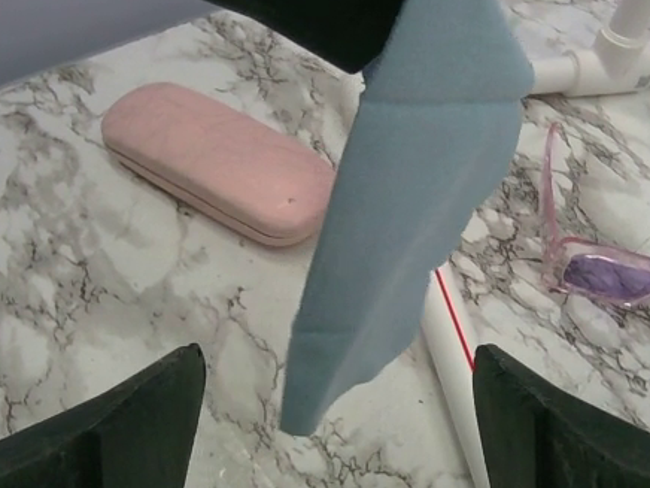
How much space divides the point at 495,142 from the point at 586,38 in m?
0.453

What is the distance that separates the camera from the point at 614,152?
0.408 metres

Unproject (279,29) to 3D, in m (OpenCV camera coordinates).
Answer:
(-0.007, -0.033, 0.094)

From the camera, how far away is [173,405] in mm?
126

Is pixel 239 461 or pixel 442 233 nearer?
pixel 442 233

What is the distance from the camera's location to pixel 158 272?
0.336 metres

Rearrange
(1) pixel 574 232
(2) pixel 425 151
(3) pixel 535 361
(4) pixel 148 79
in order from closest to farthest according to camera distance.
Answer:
(2) pixel 425 151 < (3) pixel 535 361 < (1) pixel 574 232 < (4) pixel 148 79

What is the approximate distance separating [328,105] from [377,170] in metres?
0.335

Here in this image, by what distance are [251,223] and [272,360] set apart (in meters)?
0.078

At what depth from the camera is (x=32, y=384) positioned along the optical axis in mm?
292

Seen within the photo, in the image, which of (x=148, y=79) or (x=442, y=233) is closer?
(x=442, y=233)

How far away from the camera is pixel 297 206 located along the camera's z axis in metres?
0.327

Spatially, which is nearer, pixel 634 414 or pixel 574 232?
pixel 634 414

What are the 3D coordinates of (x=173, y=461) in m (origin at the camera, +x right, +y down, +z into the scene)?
(-0.033, 0.047, 0.126)

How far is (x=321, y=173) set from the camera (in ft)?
1.117

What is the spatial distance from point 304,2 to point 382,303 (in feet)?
0.206

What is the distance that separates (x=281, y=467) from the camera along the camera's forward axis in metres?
0.267

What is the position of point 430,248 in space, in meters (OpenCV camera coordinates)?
(0.023, 0.001, 0.127)

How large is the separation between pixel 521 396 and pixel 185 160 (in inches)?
10.92

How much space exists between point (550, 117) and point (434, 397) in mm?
248

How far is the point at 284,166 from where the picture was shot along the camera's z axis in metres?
0.337

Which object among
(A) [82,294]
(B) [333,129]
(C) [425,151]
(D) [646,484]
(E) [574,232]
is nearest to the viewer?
(D) [646,484]

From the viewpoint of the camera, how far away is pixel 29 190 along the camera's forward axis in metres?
0.373
